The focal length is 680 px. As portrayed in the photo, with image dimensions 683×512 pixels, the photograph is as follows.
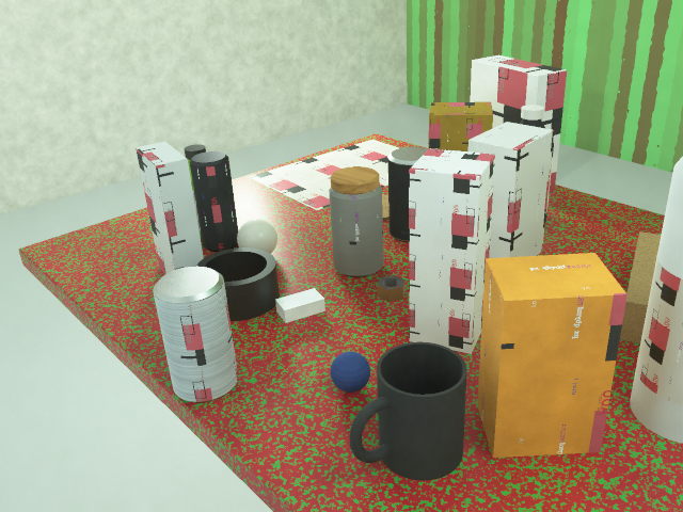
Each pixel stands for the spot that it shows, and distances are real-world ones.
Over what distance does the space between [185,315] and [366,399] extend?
7.60 inches

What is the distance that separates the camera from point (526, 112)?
3.028 feet

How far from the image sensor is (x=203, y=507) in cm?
161.7

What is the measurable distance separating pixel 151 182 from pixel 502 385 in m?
0.499

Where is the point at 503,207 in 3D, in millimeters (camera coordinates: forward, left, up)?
(819, -196, 59)

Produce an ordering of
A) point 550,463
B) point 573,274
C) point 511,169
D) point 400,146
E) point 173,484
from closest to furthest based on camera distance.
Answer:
point 573,274, point 550,463, point 511,169, point 400,146, point 173,484

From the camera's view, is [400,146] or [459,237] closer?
[459,237]

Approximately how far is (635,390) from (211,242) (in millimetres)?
578

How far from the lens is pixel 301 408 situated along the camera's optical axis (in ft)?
2.142

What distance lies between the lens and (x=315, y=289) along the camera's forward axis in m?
0.818

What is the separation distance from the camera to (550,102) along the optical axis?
101.0 centimetres

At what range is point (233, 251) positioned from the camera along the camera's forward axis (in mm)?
853

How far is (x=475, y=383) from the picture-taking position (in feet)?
2.208

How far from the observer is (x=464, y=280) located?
67.8cm

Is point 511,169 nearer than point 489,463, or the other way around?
point 489,463

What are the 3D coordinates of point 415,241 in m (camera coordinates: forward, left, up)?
(0.681, -0.075, 0.015)

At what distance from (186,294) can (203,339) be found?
0.048 metres

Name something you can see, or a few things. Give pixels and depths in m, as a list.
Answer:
- mug [415, 419]: 0.535 m
- can [215, 201]: 0.920 m
- box [518, 187]: 0.804 m
